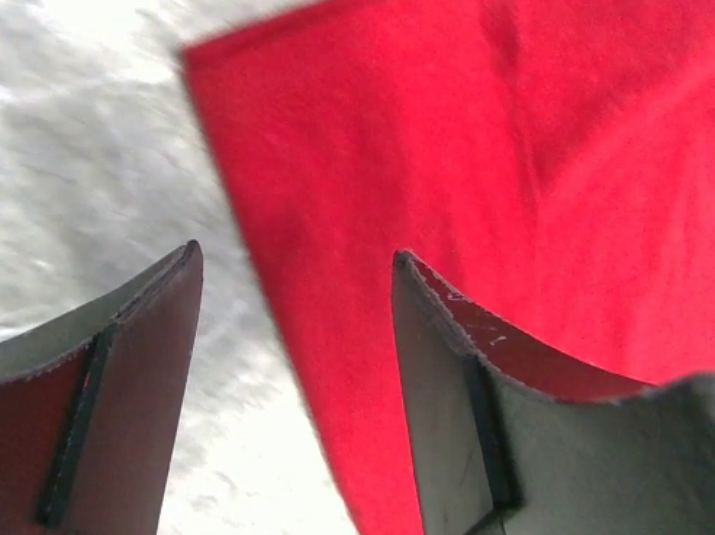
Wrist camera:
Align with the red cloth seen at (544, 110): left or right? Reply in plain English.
In this image, the red cloth seen at (544, 110) sits on the gripper's right.

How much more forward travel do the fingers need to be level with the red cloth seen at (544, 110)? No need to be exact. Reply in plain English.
Depth-wise, along the approach, the red cloth seen at (544, 110) lies in front of the fingers by 10 centimeters.

